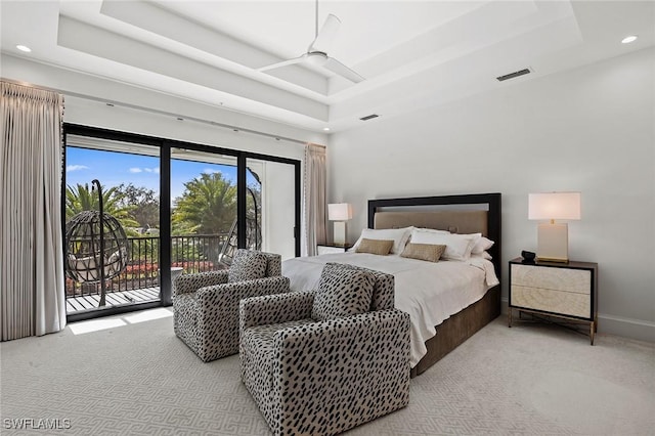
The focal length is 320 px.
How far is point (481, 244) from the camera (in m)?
3.842
